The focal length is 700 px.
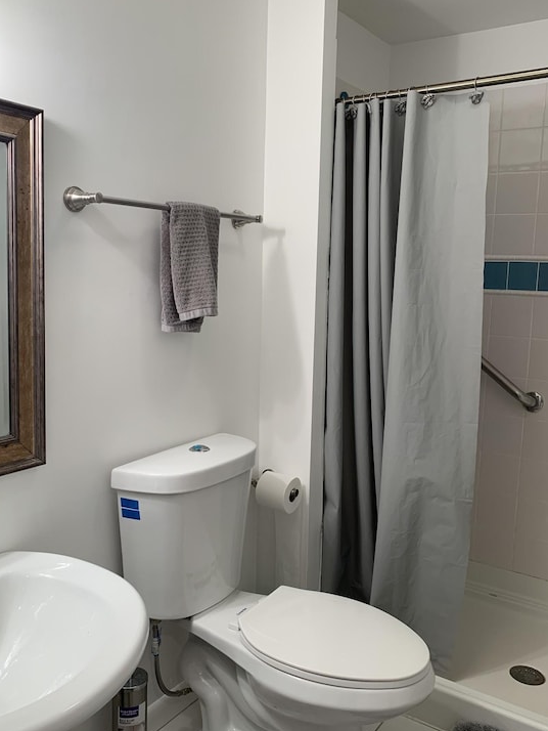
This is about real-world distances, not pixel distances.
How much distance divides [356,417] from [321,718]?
973 mm

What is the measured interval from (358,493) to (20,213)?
142 centimetres

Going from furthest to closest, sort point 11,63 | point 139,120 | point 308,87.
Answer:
point 308,87
point 139,120
point 11,63

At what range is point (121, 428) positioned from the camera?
1775 mm

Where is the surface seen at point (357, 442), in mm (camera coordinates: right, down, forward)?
(272, 252, 2307)

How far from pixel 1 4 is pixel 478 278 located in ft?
4.64

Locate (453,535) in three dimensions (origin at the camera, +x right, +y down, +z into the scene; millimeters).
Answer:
(558, 530, 2202)

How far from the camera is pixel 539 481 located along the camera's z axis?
2.72 m

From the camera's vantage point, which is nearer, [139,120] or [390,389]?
[139,120]

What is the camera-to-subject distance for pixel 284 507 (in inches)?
82.9

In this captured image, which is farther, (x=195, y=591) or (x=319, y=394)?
(x=319, y=394)

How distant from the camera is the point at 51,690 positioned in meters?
1.23

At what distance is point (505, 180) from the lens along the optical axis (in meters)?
2.70

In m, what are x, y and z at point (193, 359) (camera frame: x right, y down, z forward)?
(-0.23, -0.02, 2.00)

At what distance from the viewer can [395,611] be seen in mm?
2290

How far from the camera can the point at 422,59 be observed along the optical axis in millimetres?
2800

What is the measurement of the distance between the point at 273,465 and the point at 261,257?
671 millimetres

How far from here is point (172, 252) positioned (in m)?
1.76

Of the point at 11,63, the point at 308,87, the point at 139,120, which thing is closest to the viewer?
the point at 11,63

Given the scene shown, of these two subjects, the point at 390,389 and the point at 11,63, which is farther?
the point at 390,389

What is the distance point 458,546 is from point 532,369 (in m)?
0.85

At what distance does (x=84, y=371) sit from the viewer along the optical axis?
166 centimetres

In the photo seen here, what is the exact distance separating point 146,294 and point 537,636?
6.11 feet
